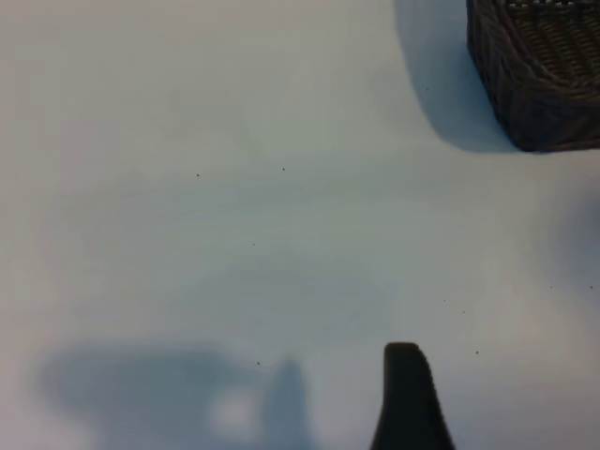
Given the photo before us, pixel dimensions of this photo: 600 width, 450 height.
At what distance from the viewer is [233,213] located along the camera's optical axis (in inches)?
12.73

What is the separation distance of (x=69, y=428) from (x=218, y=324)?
92mm

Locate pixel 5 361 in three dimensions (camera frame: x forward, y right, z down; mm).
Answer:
(275, -169, 84)

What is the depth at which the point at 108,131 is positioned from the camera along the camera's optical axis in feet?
1.171

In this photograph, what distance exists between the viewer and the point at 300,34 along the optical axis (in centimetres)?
41.1

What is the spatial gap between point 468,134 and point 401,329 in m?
0.159

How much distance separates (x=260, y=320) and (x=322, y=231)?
0.070m

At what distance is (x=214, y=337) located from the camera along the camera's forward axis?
0.282 meters

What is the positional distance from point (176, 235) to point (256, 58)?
0.168 metres

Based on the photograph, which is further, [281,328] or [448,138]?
[448,138]

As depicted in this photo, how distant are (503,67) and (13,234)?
0.340 metres

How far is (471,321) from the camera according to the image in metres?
0.288

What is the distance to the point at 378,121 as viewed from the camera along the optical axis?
14.32 inches

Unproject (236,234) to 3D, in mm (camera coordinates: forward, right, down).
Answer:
(315, -45, 15)

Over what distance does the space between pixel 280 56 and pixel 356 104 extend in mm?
79

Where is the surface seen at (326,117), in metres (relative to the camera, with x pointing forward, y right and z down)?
(0.365, 0.016, -0.072)

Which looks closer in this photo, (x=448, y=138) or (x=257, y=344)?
(x=257, y=344)

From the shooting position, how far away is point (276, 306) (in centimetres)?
29.1

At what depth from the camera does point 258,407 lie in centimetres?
26.3

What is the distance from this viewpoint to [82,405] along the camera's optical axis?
0.263 meters
